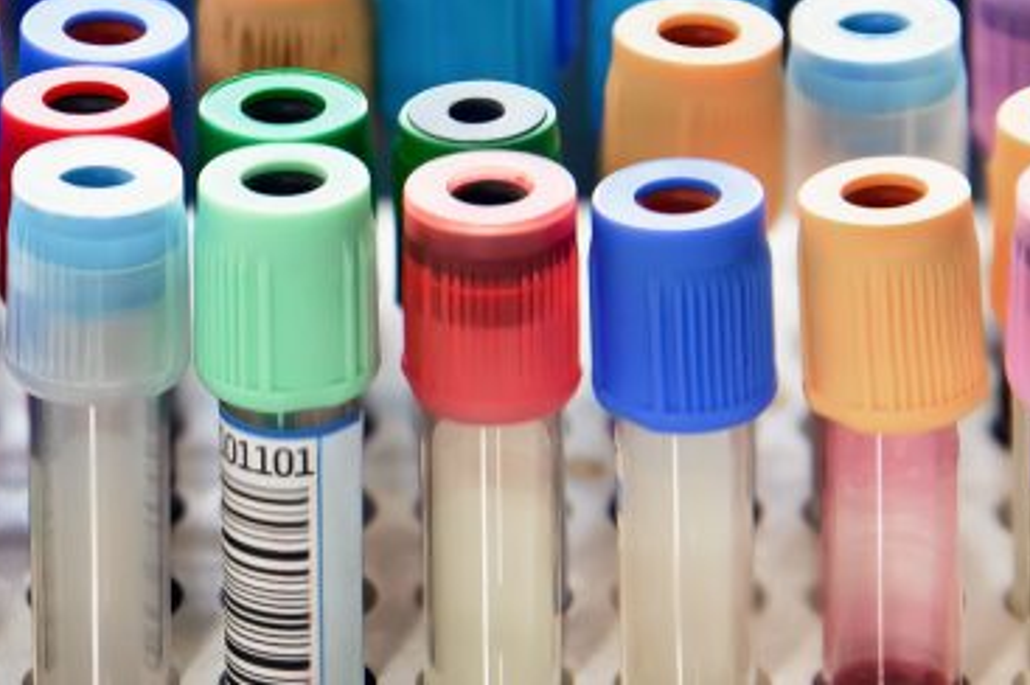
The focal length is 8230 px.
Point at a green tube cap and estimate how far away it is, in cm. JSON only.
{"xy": [287, 279], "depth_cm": 71.9}
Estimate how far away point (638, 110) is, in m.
0.761
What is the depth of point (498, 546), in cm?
73.9
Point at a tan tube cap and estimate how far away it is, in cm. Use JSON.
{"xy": [893, 296], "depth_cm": 72.1}
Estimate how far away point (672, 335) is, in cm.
72.1
